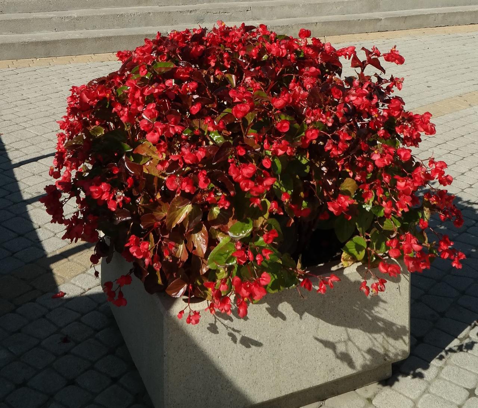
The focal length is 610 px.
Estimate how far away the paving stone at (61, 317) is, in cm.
360.5
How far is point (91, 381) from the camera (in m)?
3.100
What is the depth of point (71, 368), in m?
3.205
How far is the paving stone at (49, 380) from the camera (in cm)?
309.2
